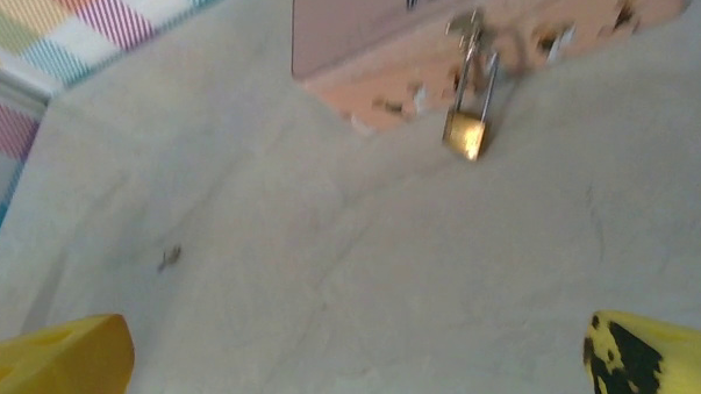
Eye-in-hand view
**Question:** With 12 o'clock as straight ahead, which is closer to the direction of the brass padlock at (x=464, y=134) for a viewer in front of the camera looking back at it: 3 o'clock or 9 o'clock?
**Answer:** 9 o'clock.

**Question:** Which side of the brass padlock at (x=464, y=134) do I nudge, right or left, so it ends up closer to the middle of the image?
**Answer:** Right.

